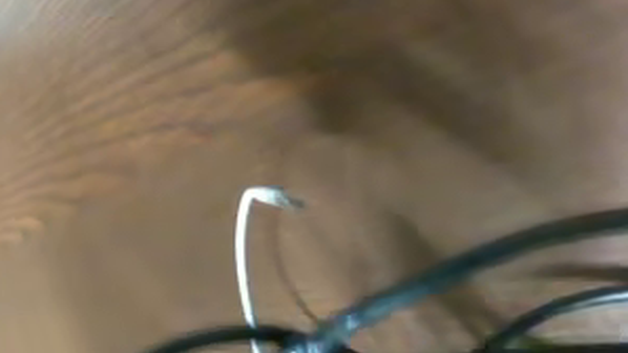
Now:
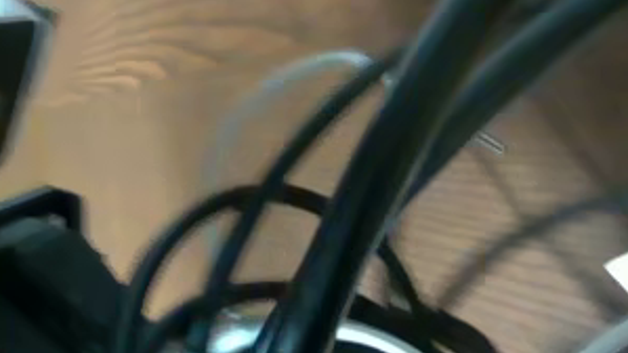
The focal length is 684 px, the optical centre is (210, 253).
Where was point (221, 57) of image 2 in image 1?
[81, 200]
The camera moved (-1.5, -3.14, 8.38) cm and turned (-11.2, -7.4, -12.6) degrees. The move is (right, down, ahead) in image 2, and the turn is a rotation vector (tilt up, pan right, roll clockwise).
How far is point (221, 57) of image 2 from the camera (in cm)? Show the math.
In image 1: (81, 200)
Lens distortion: small
Corrected for the turn = (81, 200) rotated by (11.2, 7.4, 12.6) degrees = (197, 46)
Shift in x = 197 - 221 = -24 px
Pixels from centre = 197 - 210 = -13 px
Depth = (focal length * move right - pixels from centre * move ahead) / shift = (684 * (-1.5) - (-13) * 8.38) / (-24) = (-1026 - (-108.94)) / (-24) = -917.06 / (-24) = 38.2 cm
